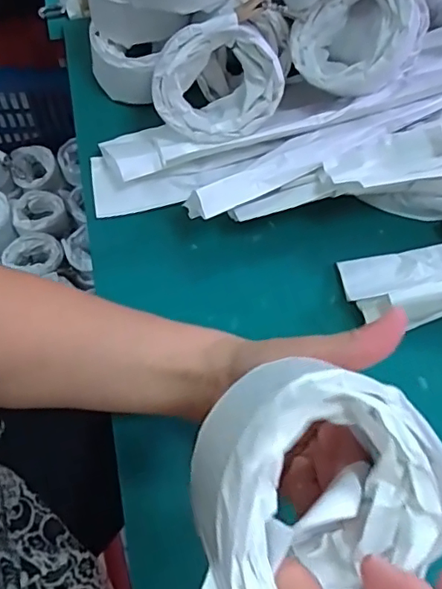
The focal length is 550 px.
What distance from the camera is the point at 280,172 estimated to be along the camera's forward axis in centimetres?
41.1

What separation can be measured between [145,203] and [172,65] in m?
0.115

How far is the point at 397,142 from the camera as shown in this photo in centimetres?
43.1

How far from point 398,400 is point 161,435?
0.674ft

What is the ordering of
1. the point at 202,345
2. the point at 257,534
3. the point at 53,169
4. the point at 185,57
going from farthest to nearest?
1. the point at 53,169
2. the point at 185,57
3. the point at 202,345
4. the point at 257,534

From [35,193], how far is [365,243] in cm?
76.6

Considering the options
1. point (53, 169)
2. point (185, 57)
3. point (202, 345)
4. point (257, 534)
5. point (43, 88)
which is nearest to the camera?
point (257, 534)

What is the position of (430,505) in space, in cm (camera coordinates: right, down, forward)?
(8.0, 7.9, 23.2)

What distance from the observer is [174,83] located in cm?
39.8

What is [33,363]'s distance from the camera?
33.0cm

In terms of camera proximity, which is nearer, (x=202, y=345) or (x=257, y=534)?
(x=257, y=534)

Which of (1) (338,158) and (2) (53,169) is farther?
(2) (53,169)

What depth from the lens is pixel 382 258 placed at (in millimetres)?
448

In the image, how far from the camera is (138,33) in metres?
0.433

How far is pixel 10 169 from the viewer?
1.022m

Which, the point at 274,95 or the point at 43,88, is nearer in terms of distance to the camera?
the point at 274,95

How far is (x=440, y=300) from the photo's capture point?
413 millimetres

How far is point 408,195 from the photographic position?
45.1 centimetres

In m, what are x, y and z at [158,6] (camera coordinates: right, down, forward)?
(-0.047, -0.222, 0.391)

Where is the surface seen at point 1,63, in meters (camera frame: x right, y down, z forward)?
(-0.396, -0.414, 0.909)

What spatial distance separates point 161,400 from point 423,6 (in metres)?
0.410

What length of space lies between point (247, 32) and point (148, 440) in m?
0.301

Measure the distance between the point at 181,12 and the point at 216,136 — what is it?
100 millimetres
